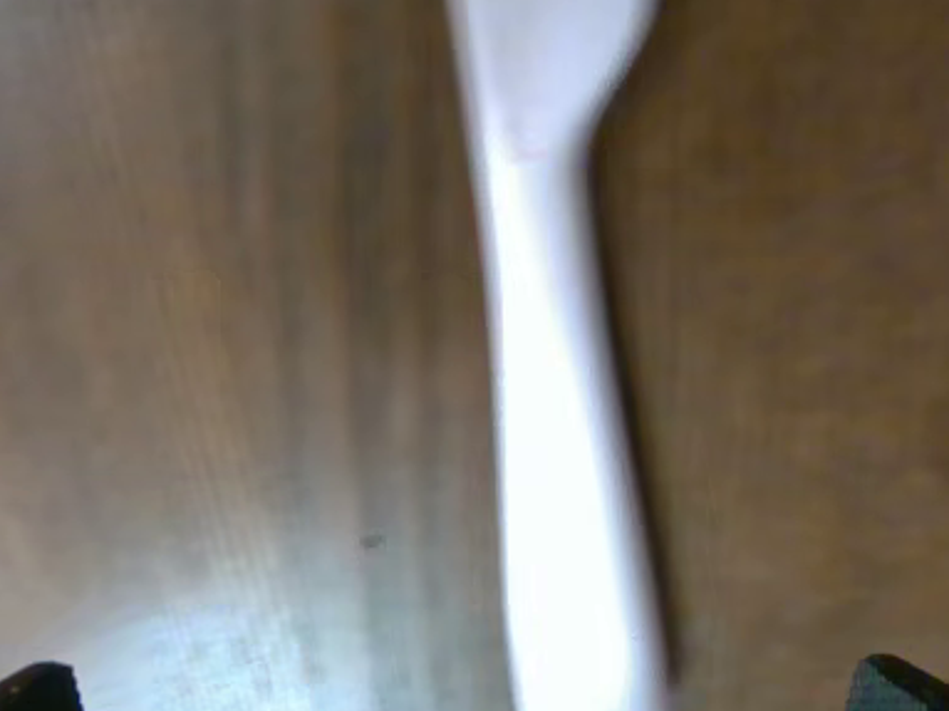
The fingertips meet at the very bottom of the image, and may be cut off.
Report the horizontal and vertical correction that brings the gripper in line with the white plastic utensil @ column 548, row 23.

Roughly 1.0 centimetres to the right and 7.2 centimetres up.

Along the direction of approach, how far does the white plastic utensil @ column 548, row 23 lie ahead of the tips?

About 4.0 centimetres.

